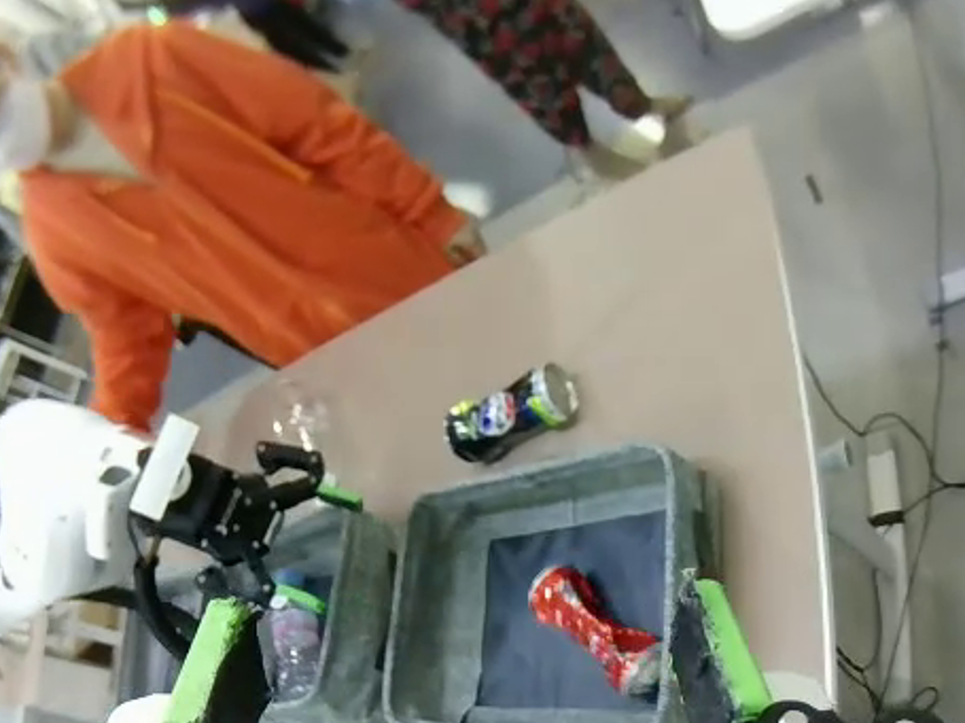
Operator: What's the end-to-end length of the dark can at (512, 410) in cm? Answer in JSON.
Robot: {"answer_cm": 13.6}
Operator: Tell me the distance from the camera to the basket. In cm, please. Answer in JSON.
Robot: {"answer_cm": 72.8}
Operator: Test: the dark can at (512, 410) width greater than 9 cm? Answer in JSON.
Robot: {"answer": false}
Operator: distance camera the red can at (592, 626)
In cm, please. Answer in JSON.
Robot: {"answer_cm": 58.5}
